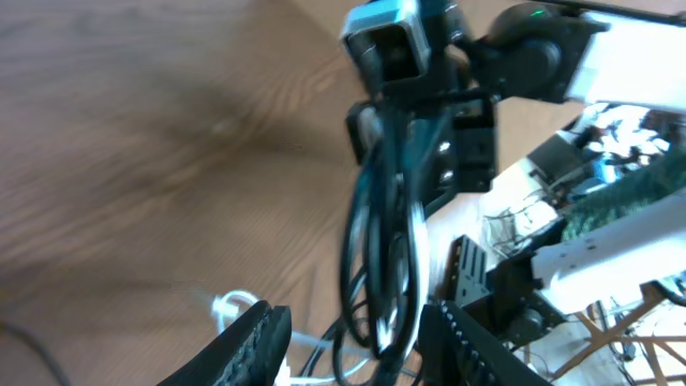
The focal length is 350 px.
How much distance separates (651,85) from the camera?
9.62 inches

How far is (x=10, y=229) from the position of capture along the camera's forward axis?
0.972 ft

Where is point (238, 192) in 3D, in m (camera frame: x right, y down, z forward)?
(-0.140, -0.002, 0.454)

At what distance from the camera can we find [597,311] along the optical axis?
6.602ft

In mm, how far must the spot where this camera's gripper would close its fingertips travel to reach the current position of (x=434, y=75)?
177

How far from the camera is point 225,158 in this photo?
47.4cm

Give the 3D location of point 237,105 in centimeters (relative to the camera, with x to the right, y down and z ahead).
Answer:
(-17.3, -14.1, 55.2)

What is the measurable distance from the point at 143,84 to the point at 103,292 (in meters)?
0.294

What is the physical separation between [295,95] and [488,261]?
480 millimetres

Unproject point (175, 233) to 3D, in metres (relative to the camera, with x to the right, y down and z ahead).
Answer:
(-0.185, 0.043, 0.375)

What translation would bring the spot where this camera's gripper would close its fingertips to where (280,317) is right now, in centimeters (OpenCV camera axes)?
(-1.6, -0.1, -0.5)

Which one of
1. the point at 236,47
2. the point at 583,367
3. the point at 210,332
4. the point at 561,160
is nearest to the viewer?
the point at 210,332

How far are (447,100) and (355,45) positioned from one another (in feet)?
0.232

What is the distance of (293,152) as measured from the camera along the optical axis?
56.0cm

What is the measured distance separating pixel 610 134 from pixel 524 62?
363.7 centimetres

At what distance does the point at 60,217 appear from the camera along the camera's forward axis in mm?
323

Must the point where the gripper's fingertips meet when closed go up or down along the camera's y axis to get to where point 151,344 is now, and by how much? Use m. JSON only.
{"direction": "down", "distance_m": 0.100}

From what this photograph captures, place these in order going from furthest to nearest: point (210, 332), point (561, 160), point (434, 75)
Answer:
1. point (561, 160)
2. point (210, 332)
3. point (434, 75)

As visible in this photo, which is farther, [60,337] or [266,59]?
[266,59]

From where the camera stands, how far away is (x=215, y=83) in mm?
554

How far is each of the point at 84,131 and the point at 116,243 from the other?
14.6 centimetres

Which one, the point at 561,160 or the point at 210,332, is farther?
the point at 561,160

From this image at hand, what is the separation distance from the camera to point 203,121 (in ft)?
1.612

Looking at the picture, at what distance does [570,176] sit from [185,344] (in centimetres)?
371.4

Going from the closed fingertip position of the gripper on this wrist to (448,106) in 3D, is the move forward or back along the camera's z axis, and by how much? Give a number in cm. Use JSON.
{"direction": "forward", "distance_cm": 12.2}

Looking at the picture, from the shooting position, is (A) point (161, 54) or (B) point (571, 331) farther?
(B) point (571, 331)

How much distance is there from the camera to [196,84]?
1.735 ft
